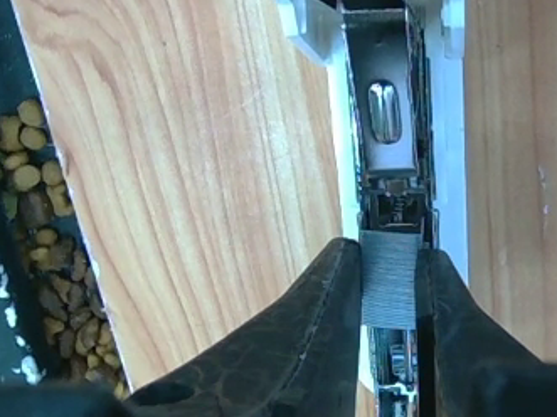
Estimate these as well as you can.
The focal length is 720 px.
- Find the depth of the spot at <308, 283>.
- 0.123 m
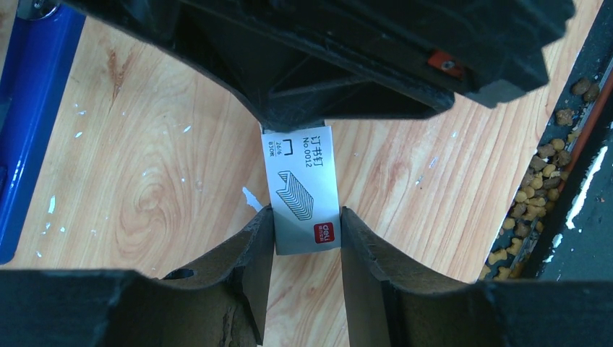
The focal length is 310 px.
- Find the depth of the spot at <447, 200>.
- 0.151 m
